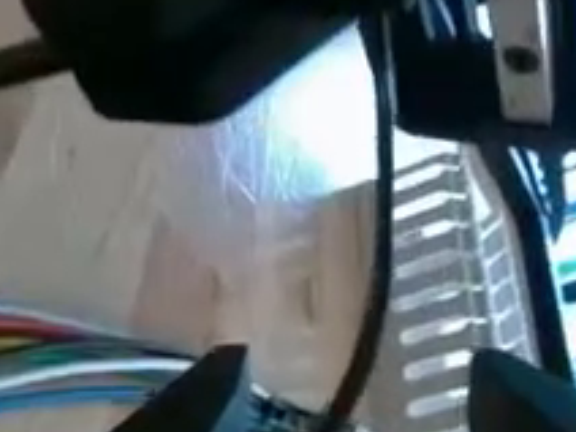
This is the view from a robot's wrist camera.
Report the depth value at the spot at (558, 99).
About 161mm
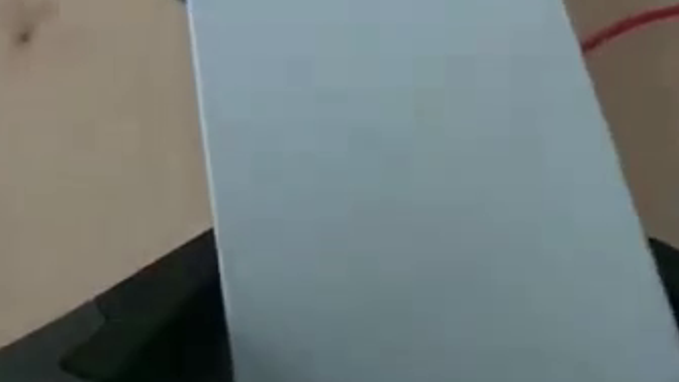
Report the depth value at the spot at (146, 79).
About 151mm
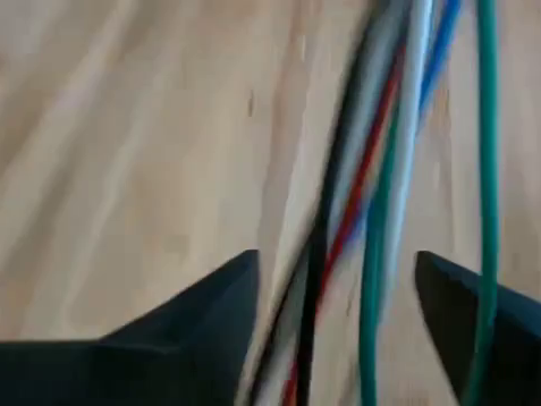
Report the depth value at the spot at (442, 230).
About 178mm
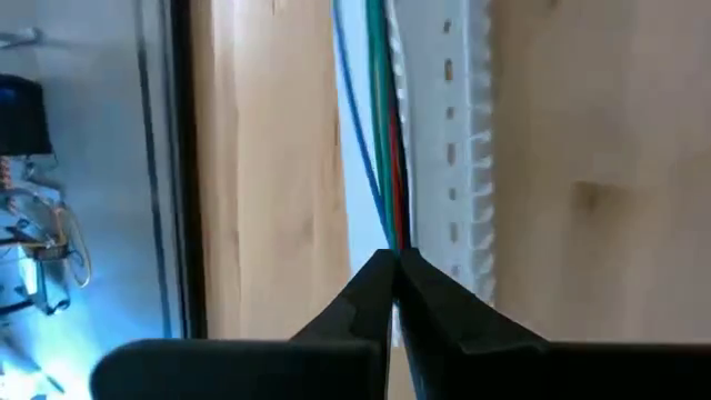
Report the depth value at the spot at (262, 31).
About 283mm
